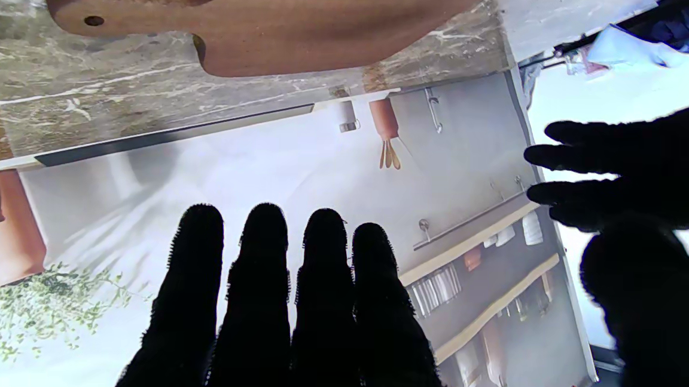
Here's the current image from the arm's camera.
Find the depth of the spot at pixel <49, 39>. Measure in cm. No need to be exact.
The depth is 19cm.
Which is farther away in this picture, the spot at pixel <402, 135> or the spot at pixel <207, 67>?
The spot at pixel <402, 135> is more distant.
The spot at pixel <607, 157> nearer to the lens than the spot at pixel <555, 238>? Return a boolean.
True
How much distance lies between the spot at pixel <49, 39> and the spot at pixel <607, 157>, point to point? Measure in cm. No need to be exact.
I get 39cm.
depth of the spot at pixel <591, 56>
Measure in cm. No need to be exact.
About 109cm from the camera.
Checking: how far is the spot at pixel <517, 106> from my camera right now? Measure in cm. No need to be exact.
It's about 117cm away.
